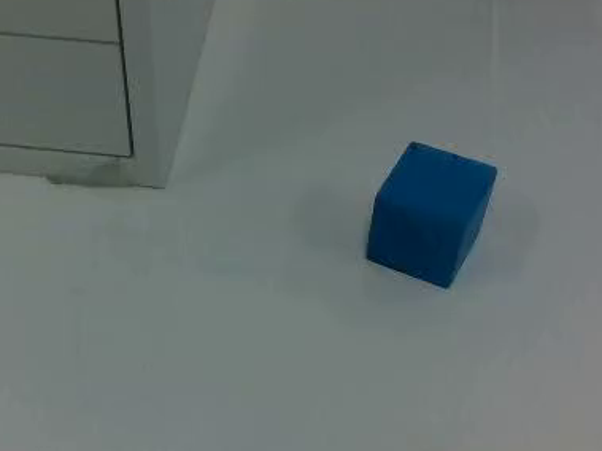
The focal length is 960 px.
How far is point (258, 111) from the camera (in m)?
0.621
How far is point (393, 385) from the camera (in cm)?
48.0
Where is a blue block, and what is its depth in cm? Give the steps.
Pixel: (429, 212)
Endpoints: (407, 273), (448, 151)
Apparent size = sqrt((448 - 407)**2 + (273 - 151)**2) = 129 px
True size ~ 6.7 cm
Distance from the camera = focal length * true size / apparent size = 960 * 6.7 / 129 = 49.9 cm
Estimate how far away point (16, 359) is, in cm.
49.4
